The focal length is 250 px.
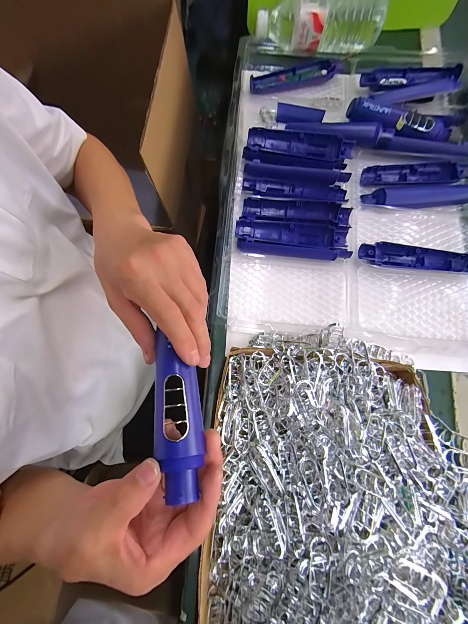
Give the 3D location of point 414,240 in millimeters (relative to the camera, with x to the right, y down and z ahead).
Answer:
(283, -107, 427)

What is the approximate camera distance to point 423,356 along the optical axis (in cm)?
36.9

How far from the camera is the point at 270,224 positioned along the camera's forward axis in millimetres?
399

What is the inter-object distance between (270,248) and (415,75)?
41.9 cm

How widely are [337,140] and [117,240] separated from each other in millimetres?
400

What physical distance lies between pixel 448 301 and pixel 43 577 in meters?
0.863

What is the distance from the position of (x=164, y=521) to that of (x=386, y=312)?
380 mm

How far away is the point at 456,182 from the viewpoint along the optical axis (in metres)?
0.442

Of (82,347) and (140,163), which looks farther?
(140,163)

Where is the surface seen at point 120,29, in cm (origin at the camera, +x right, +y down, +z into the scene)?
(-22.4, -53.6, 51.1)

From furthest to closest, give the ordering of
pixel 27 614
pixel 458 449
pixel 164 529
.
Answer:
1. pixel 27 614
2. pixel 458 449
3. pixel 164 529

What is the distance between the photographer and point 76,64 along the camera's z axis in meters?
0.578

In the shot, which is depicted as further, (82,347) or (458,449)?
(458,449)

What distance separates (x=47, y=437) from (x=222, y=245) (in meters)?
0.338

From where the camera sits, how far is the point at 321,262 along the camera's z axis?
410 mm

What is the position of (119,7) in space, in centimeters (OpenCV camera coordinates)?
(-21.6, -55.4, 49.2)

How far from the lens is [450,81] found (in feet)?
1.561

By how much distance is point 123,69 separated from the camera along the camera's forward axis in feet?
1.830

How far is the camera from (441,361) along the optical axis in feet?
1.216

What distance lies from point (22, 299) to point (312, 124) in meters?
0.506

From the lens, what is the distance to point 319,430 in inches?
11.19

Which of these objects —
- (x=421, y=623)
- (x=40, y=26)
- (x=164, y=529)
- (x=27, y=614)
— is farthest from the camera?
(x=40, y=26)

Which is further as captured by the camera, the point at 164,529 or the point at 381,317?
the point at 381,317
